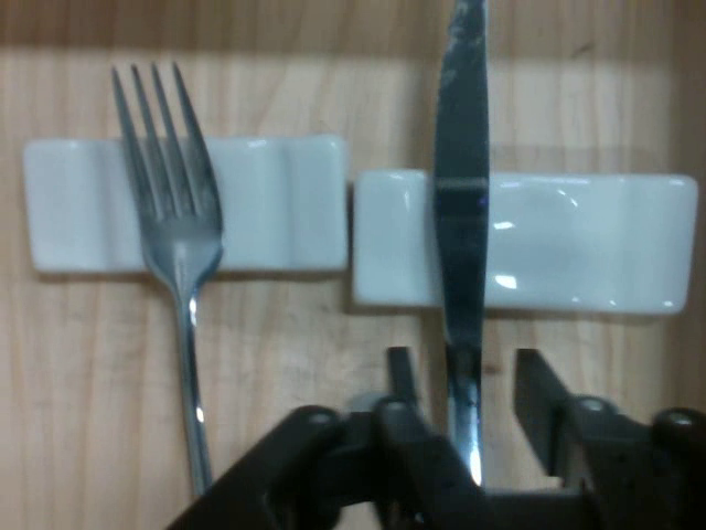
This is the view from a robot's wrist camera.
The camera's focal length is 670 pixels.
Locate a knife and estimate the distance from the camera (centimeters). (459, 221), 22cm
At which pixel can you see the fork, and how far away, in centimeters? (170, 232), 22cm
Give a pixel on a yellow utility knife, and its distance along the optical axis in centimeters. I don't see any yellow utility knife in this image.
Please tell me the depth of the point at (617, 276) as seen from the camera. Use centimeters. A rough figure will do. Reply in plain English. The picture puts the point at (617, 276) at a depth of 22cm.
